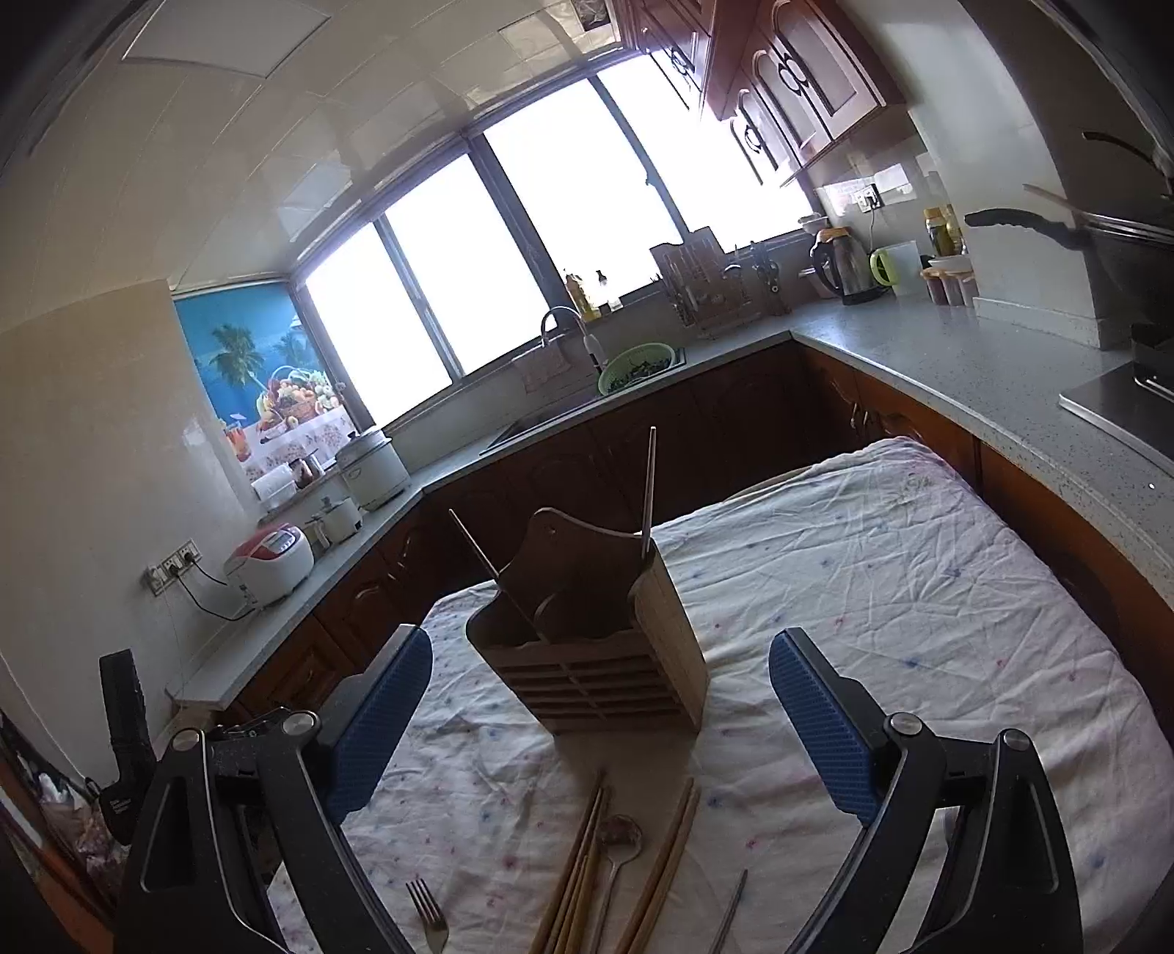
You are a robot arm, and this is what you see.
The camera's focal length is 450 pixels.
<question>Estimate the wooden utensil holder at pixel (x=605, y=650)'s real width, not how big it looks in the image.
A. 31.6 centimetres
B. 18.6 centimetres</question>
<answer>B</answer>
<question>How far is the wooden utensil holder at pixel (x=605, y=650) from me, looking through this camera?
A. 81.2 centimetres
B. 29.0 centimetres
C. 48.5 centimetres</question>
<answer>B</answer>
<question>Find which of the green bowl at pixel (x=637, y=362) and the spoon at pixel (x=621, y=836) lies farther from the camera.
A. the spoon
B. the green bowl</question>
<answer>B</answer>
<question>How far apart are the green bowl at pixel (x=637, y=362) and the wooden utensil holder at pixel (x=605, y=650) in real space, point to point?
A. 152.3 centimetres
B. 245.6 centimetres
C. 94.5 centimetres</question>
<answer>A</answer>
